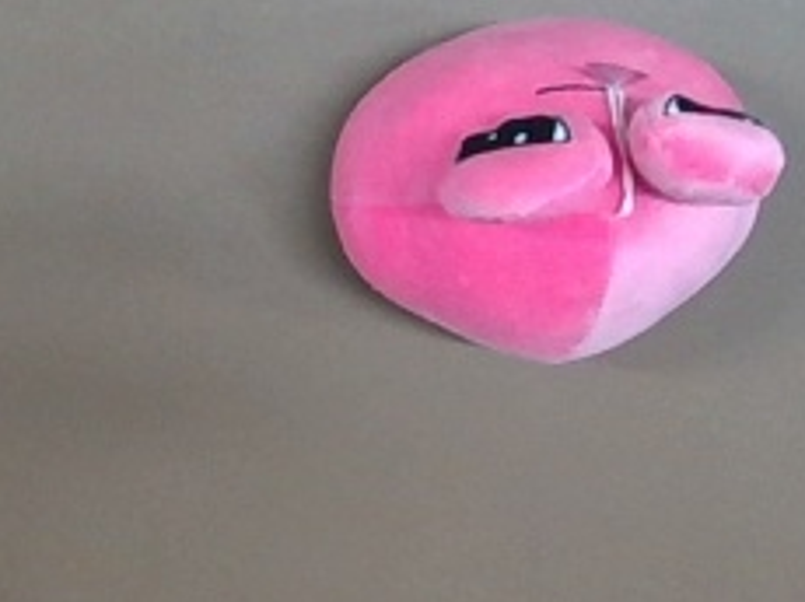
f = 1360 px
Q1. Tell me how far into the scene the pink toy @ x=551, y=180 sits, measured from the camera. Answer in centimetres.
A1. 50.6 centimeters

Q2. I need the width of the pink toy @ x=551, y=180. Answer in centimetres.
A2. 17.1 centimeters

